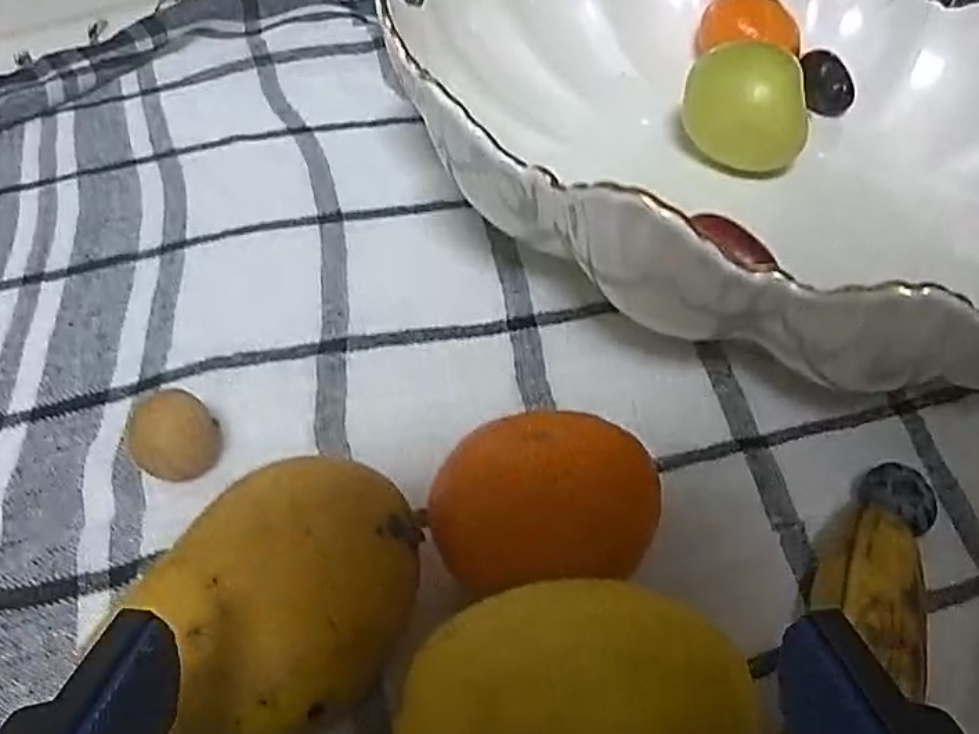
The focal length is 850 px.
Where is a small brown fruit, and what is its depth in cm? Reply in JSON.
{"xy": [173, 431], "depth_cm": 19.5}
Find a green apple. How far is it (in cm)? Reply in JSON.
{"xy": [746, 107], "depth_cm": 27.0}
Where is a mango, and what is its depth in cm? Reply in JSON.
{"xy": [289, 611], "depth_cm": 14.6}
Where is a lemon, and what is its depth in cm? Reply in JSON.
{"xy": [577, 727], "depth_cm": 11.7}
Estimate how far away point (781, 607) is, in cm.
18.6
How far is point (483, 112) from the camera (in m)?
0.28
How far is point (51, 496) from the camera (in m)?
0.20
